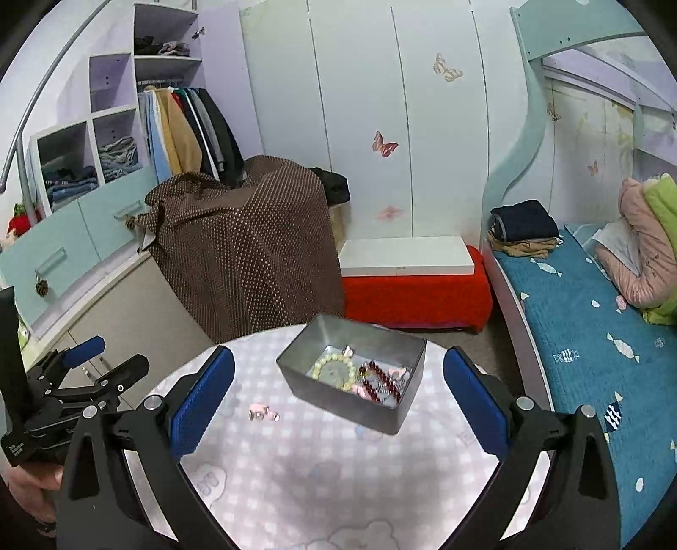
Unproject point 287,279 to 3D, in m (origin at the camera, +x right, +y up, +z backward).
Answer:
(-0.154, -0.010, -0.794)

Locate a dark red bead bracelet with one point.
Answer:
(381, 383)

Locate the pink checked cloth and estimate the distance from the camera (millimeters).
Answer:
(317, 474), 213 millimeters

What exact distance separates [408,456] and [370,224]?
1.25m

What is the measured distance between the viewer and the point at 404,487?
7.34 inches

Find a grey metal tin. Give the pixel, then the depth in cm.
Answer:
(339,394), 23.7 cm

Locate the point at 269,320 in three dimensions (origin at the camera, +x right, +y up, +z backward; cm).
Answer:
(-20.3, -13.4, -75.1)

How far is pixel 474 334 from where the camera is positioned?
118.0 centimetres

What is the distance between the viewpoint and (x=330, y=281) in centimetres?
105.6

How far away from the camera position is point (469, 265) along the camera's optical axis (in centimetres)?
103.3

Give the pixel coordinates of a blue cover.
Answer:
[593,330]

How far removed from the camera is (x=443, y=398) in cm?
26.7

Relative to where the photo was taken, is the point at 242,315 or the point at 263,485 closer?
the point at 263,485

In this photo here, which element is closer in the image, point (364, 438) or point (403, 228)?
point (364, 438)

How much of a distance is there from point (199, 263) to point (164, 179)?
419mm

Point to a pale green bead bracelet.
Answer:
(334, 369)

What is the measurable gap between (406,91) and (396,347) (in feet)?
3.85

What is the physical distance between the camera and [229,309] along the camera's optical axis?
837 millimetres

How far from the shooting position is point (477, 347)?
3.647ft

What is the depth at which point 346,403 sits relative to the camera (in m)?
0.24

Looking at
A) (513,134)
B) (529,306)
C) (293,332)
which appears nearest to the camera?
(293,332)

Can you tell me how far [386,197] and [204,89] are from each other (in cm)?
112.2
